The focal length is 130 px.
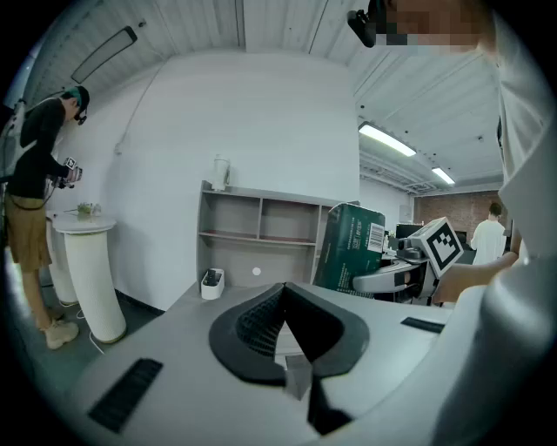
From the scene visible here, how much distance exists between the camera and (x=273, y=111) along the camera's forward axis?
0.744 m

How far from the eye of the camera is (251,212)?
29.86 inches

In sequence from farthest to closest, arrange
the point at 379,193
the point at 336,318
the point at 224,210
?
the point at 379,193 → the point at 224,210 → the point at 336,318

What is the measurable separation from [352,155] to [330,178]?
276 mm

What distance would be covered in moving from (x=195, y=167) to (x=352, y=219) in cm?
88.4

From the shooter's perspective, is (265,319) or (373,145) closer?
(265,319)

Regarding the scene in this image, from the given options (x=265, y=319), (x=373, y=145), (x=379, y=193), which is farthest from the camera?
(x=379, y=193)

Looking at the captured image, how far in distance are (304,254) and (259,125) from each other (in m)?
0.882

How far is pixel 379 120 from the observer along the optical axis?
1256mm

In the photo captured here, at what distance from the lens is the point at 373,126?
1.327 metres

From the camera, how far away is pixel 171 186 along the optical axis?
684 mm

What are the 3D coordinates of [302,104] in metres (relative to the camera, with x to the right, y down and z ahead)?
(0.165, -0.852, 0.767)

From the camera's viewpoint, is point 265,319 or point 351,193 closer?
point 265,319

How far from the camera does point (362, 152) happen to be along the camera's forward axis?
2.157 m

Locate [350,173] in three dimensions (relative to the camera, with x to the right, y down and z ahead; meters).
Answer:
(0.492, -0.333, 0.825)

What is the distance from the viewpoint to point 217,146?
71.2 cm

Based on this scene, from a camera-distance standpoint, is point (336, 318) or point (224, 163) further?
point (224, 163)

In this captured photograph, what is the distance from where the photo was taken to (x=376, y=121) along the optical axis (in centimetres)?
128.9

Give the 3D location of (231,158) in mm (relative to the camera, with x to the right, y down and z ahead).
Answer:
(-290, -385, 726)

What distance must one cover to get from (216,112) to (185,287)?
1.204 meters

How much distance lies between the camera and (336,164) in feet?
2.653

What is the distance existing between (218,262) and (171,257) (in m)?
0.335

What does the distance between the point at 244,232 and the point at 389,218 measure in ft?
13.204
